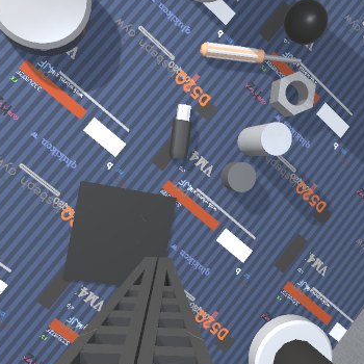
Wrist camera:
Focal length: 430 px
d(the screwdriver at (240, 53), the spot at pixel (325, 325)): 30.7 centimetres
camera depth of the screwdriver at (240, 53): 42.3 centimetres
the plug at (180, 133) depth: 41.7 centimetres
real distance the tile at (115, 232) to the spot at pixel (157, 313): 31.6 centimetres
the cylinder at (265, 139)–the plug at (180, 133) distance: 8.3 centimetres
lens-to-cylinder at (265, 139) distance: 38.4 centimetres
the tile at (115, 232) depth (from camera): 41.7 centimetres
